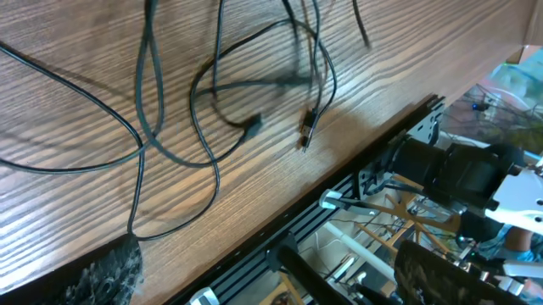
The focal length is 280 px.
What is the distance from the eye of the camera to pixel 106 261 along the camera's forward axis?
0.076 m

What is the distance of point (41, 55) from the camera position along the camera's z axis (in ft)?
0.557

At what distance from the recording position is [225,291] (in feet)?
1.111

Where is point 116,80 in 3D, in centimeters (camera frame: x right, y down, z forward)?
(-11.3, -5.3, 19.9)

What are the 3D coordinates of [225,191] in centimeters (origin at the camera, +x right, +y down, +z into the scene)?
(-5.1, 4.2, 30.0)

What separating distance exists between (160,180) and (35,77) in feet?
0.386

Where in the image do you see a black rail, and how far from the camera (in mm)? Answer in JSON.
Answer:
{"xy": [336, 191], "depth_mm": 391}

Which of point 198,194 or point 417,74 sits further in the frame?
point 417,74

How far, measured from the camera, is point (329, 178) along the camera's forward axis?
0.405 m

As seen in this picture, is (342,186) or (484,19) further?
(484,19)

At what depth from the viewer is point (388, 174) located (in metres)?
0.442

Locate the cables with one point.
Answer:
(159, 116)

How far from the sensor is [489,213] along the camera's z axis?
1.078 feet

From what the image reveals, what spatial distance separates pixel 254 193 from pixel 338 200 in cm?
13.2

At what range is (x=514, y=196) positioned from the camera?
12.35 inches

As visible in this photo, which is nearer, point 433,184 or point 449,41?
point 433,184

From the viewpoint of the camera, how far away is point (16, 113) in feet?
0.569

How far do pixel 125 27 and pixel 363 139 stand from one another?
1.119ft

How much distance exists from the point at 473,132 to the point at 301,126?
2451mm
